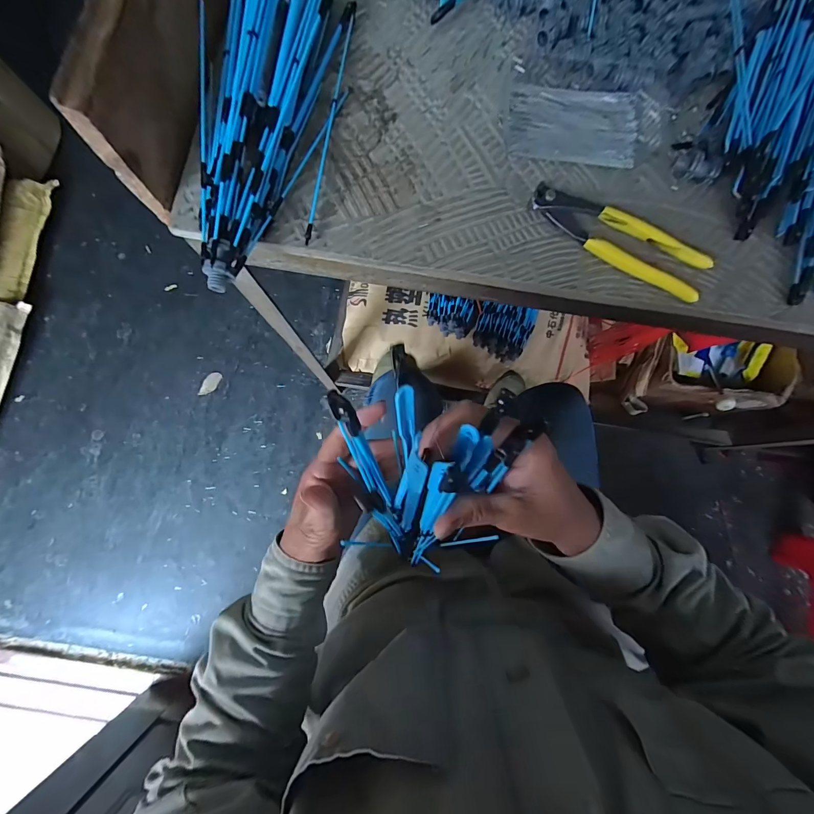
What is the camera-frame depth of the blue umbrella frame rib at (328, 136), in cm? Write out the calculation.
Edge pixels: (355, 2), (307, 245)
Actual size parallel to the image plane ≈ 22.8 cm
Apparent size = √((355 − 307)² + (245 − 2)²) = 248 px
Focal length ≈ 370 px
Distance from the camera = focal length × actual size / apparent size = 370 × 22.8 / 248 = 34.0 cm
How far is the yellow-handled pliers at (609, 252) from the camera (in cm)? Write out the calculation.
Edge pixels: (538, 184), (710, 269)
Actual size parallel to the image plane ≈ 17.2 cm
Apparent size = √((710 − 538)² + (269 − 184)²) = 192 px
Distance from the camera = focal length × actual size / apparent size = 370 × 17.2 / 192 = 33.1 cm
